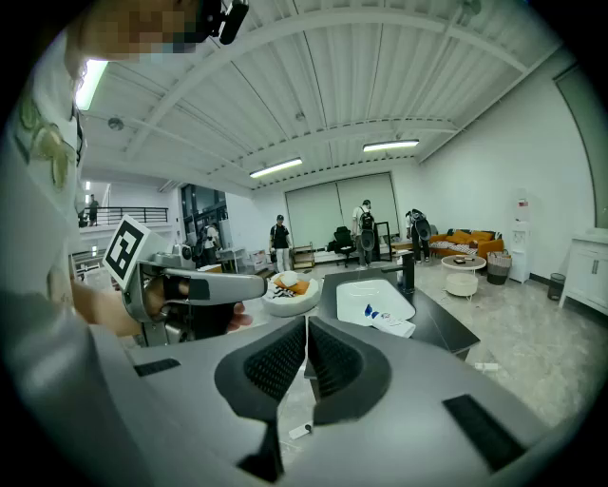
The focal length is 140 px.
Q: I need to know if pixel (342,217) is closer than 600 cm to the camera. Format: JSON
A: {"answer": true}
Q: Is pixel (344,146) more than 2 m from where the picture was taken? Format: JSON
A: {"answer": true}
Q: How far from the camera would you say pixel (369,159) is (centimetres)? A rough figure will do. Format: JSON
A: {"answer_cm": 389}
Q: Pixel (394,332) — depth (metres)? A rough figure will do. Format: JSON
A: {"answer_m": 0.33}
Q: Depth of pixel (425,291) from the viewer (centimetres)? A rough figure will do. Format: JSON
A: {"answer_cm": 178}
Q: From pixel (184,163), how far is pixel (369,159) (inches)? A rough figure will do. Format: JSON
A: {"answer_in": 190}
